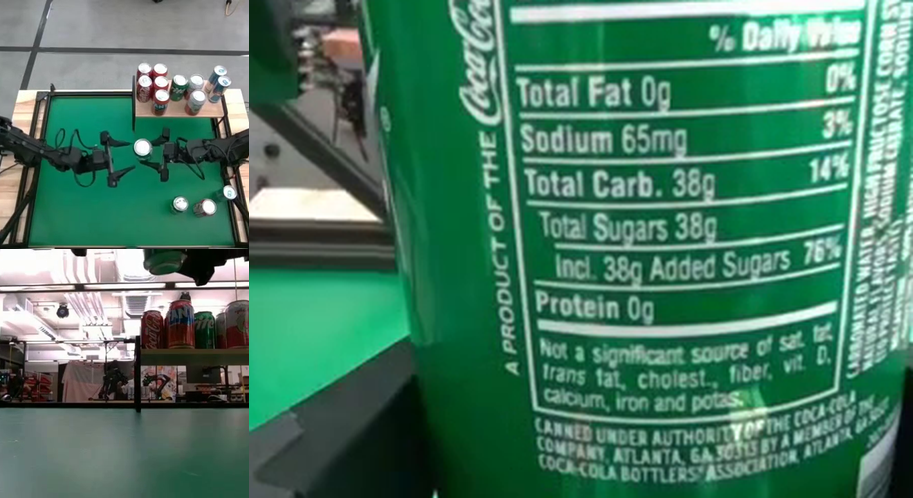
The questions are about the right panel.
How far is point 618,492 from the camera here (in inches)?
2.67

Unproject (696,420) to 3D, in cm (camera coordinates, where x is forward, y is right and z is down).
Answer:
(6.5, 1.2, 1.7)

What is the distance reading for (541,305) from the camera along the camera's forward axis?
64mm

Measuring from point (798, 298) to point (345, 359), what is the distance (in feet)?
1.598

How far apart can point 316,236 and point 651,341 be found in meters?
0.631

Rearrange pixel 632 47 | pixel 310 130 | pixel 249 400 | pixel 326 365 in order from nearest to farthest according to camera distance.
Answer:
pixel 632 47, pixel 249 400, pixel 326 365, pixel 310 130

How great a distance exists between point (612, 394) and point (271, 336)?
0.518 m

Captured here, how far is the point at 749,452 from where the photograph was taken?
66 mm

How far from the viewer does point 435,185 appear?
6.6 centimetres

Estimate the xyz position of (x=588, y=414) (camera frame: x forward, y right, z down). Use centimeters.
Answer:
(6.6, 0.1, 1.6)

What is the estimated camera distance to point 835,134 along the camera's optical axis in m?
0.059

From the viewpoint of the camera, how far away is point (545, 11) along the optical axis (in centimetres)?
5.5

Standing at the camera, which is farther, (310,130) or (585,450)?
(310,130)

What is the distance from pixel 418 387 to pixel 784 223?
0.051 m

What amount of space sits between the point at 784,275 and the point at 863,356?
0.052 ft

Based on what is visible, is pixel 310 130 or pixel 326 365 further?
pixel 310 130

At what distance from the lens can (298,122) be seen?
1.772 feet

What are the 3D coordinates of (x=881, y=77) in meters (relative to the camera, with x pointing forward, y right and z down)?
(0.060, 0.028, -0.016)

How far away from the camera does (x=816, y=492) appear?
7.1 centimetres

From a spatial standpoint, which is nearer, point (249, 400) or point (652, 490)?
point (652, 490)

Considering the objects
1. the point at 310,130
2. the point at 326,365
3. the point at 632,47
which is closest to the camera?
the point at 632,47

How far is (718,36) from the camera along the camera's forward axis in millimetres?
54
